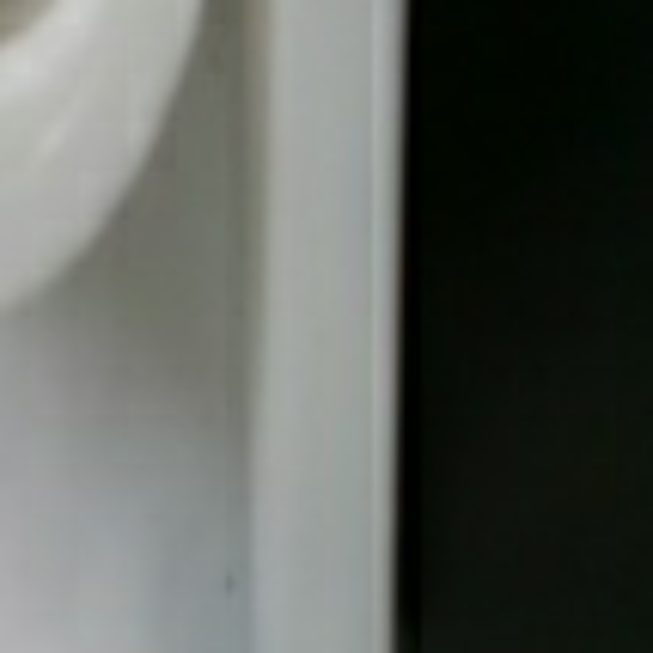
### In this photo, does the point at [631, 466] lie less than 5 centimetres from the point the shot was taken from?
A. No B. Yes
A. No

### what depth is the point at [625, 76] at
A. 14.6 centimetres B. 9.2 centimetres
B. 9.2 centimetres

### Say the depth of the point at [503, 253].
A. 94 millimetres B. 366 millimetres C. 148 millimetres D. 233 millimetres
A. 94 millimetres

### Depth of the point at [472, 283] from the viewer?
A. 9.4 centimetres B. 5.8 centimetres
A. 9.4 centimetres

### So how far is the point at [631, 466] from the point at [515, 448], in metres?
0.012 metres

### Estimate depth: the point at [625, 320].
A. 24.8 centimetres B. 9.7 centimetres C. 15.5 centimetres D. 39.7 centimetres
B. 9.7 centimetres

